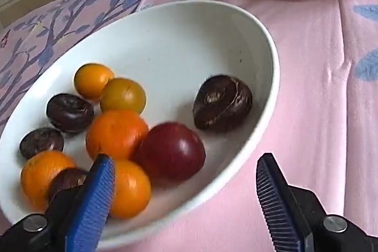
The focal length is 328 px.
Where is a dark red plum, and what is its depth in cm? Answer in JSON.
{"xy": [172, 149], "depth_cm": 18.3}
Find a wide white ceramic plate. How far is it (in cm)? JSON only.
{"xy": [253, 34], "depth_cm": 25.3}
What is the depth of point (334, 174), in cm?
16.9
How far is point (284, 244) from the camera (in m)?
0.077
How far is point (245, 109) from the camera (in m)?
0.209
